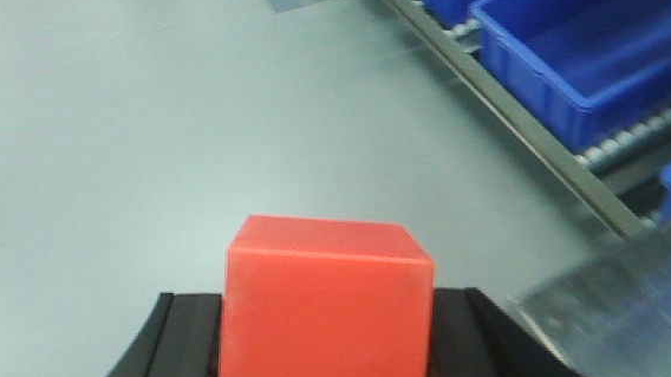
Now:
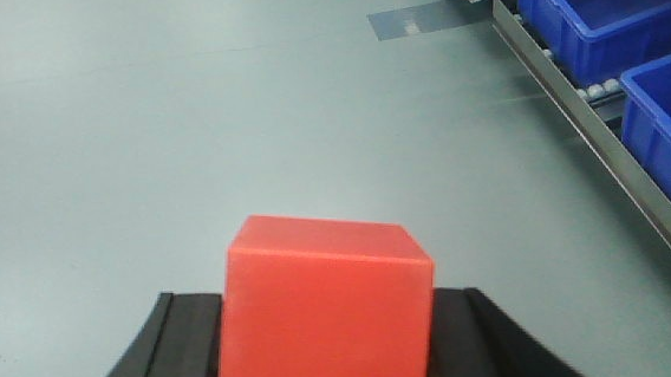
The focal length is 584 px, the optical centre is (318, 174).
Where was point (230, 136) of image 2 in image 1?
[145, 114]
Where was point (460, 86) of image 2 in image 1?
[353, 46]
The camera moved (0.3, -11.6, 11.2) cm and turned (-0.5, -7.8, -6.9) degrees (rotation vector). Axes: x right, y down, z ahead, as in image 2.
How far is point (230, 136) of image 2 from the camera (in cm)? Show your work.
Match in image 1: (145, 114)
Lens distortion: small
With the camera's turn undone = (145, 114) rotated by (0.5, 7.8, 6.9) degrees = (237, 96)
Parallax in y = 96 − 136 = -40 px
Pixels from centre = 96 − 174 = -78 px
Depth = (focal length × move down − pixels from centre × move ahead) ÷ parallax = (584 × (-11.6) − (-78) × 11.2) ÷ (-40) = (-6774.4 − (-873.6)) ÷ (-40) = -5900.8 ÷ (-40) = 147.5 cm
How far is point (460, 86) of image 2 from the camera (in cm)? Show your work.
Match in image 1: (353, 46)
Lens distortion: small
With the camera's turn undone = (353, 46) rotated by (0.5, 7.8, 6.9) degrees = (450, 48)
Parallax in y = 48 − 86 = -38 px
Pixels from centre = 48 − 174 = -126 px
Depth = (focal length × move down − pixels from centre × move ahead) ÷ parallax = (584 × (-11.6) − (-126) × 11.2) ÷ (-38) = (-6774.4 − (-1411.2)) ÷ (-38) = -5363.2 ÷ (-38) = 141.1 cm
